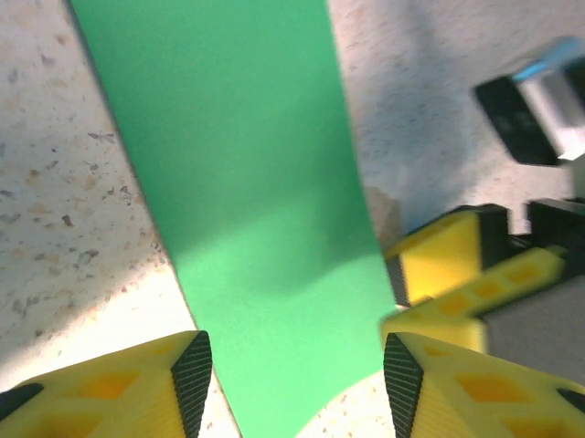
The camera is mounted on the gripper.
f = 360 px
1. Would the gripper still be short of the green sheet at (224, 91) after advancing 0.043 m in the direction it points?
Yes
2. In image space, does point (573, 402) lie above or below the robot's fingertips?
Below
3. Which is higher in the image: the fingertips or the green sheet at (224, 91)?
The green sheet at (224, 91)
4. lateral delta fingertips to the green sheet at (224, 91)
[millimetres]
Left: 26 mm
